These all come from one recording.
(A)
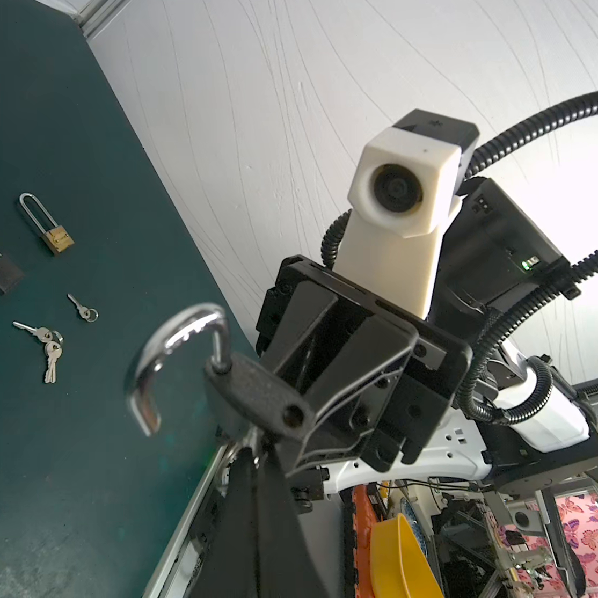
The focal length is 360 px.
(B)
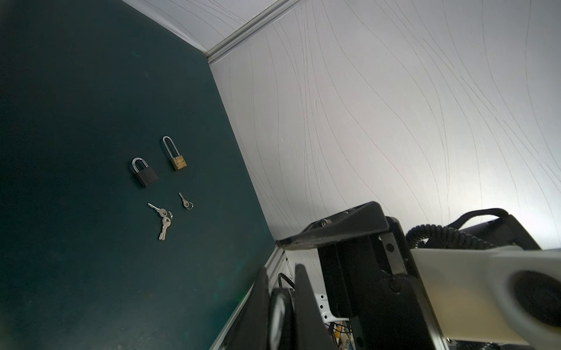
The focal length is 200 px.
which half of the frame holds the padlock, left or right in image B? left
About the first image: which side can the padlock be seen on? left
